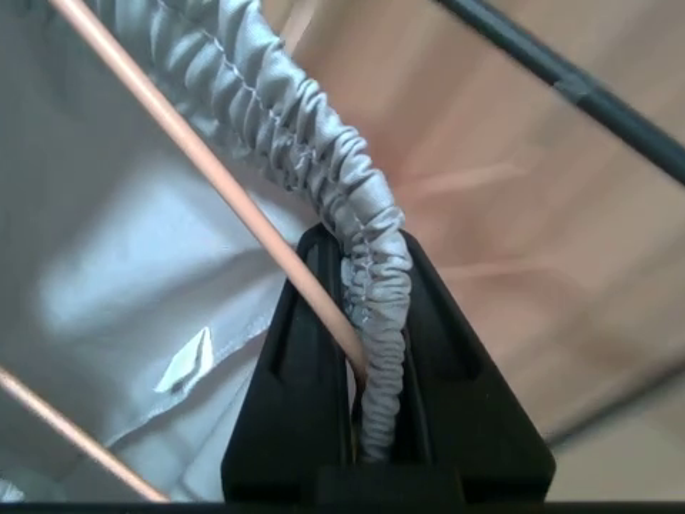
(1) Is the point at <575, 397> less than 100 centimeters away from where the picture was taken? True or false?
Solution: True.
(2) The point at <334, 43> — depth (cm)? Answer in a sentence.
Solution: It's roughly 70.5 centimeters from the lens.
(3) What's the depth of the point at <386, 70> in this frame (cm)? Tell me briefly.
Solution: 70.0 centimeters, roughly.
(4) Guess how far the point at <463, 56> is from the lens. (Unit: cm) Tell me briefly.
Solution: About 65.2 centimeters from the camera.
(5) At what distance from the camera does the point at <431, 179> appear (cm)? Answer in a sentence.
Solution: The point at <431, 179> sits about 76.9 centimeters away.
